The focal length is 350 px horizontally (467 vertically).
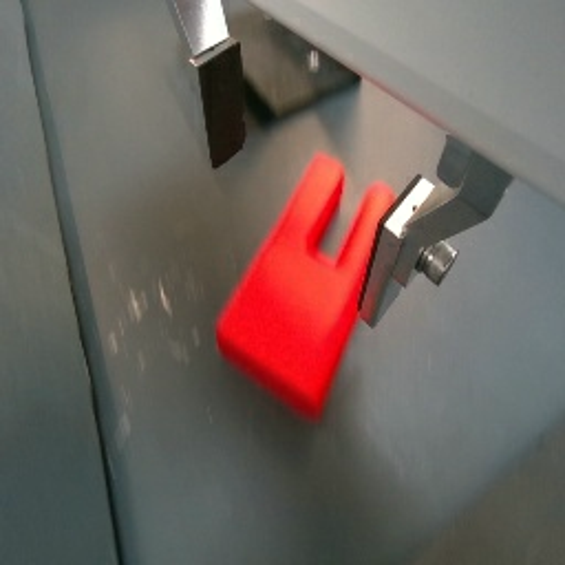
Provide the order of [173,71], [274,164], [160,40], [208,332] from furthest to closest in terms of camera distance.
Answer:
[160,40]
[173,71]
[274,164]
[208,332]

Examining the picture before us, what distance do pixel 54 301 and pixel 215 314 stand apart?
7.5 centimetres

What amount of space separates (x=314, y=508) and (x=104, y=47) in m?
0.321

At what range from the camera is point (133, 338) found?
17.0 cm

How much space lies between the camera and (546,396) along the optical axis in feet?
0.510

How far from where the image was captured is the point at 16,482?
11.3cm

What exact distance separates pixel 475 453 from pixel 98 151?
257 mm

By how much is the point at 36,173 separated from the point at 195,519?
0.174m

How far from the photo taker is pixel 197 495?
13.8cm

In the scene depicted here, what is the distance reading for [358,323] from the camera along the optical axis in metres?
0.173

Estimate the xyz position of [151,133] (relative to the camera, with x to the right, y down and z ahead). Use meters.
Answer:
(-0.089, -0.080, 0.244)

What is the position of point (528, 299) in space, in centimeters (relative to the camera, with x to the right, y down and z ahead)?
(13.3, 0.7, 17.9)

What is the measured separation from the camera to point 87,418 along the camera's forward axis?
139 mm

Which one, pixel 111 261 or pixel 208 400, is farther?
pixel 111 261

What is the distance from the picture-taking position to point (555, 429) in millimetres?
141

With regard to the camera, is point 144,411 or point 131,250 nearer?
point 144,411

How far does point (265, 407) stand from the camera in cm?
15.4

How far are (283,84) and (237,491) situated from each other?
0.212 metres

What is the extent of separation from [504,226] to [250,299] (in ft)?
0.515

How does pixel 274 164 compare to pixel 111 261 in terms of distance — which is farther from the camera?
pixel 274 164

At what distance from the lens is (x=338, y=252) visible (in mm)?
194

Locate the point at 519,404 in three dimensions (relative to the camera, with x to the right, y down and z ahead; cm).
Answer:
(11.0, 4.2, 15.4)

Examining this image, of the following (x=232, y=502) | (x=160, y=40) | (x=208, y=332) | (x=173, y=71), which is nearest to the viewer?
(x=232, y=502)
